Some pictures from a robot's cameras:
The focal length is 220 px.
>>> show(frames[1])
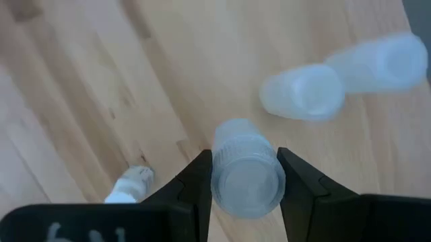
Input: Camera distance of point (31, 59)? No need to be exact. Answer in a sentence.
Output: Along the camera's viewing axis, point (31, 59) is 288 millimeters out.
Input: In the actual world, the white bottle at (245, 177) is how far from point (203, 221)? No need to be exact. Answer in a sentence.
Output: The vector from the white bottle at (245, 177) to point (203, 221) has a length of 23 millimeters.
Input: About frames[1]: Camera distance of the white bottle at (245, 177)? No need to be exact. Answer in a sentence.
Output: The distance between the lens and the white bottle at (245, 177) is 85 millimeters.
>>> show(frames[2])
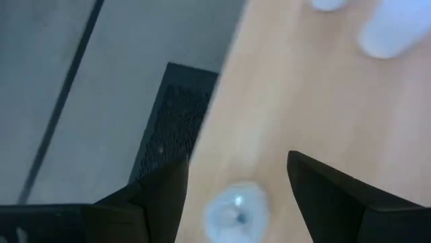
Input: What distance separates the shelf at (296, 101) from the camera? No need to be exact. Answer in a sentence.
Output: The shelf at (296, 101) sits 165 millimeters from the camera.
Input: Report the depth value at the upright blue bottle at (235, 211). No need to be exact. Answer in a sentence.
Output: The depth of the upright blue bottle at (235, 211) is 162 millimeters.
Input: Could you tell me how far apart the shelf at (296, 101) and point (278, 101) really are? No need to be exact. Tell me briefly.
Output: Straight-line distance, the shelf at (296, 101) to point (278, 101): 13 millimeters.
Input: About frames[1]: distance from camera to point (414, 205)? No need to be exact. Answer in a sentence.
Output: Point (414, 205) has a depth from the camera of 35 millimeters.
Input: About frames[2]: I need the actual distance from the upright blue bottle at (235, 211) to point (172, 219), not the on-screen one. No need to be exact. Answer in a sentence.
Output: Point (172, 219) lies at a distance from the upright blue bottle at (235, 211) of about 92 millimeters.
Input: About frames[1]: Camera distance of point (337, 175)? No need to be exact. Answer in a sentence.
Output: Seen from the camera, point (337, 175) lies at a depth of 348 millimeters.
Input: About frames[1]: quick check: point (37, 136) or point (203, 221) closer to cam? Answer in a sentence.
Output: Measured from the camera, the closer of point (37, 136) and point (203, 221) is point (203, 221).
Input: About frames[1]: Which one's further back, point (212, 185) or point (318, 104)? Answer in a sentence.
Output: Between point (212, 185) and point (318, 104), the one lying at greater depth is point (318, 104).
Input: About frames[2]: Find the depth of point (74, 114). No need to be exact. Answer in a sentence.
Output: Point (74, 114) lies at roughly 1340 millimeters from the camera.
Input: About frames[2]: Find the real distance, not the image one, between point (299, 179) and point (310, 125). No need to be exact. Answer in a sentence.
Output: A string stretched from point (299, 179) to point (310, 125) would measure 79 millimeters.
